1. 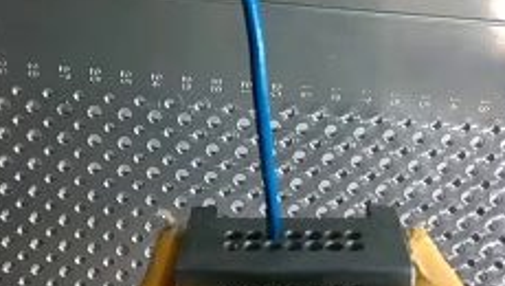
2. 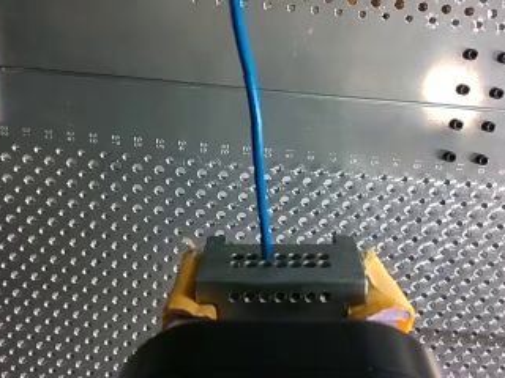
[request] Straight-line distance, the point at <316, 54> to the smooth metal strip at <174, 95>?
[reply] Approx. 130 millimetres.
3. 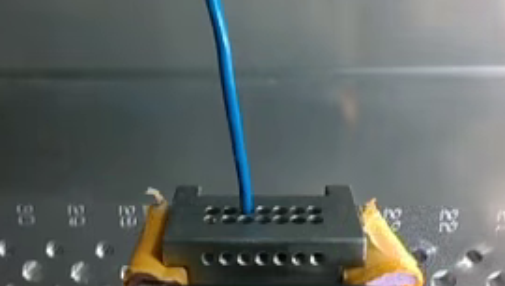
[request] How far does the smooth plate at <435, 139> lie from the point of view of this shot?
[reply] Approx. 197 millimetres.
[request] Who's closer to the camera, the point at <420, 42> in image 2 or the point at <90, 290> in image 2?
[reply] The point at <420, 42> in image 2.
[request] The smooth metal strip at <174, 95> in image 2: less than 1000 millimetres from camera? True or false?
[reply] True.
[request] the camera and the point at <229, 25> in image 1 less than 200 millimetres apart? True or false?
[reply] False.
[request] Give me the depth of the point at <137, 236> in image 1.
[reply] Approx. 476 millimetres.
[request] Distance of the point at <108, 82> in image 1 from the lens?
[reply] Approx. 443 millimetres.
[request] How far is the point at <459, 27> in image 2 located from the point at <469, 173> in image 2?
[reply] Approx. 131 millimetres.
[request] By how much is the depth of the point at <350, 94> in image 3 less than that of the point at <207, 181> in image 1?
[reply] 265 millimetres.
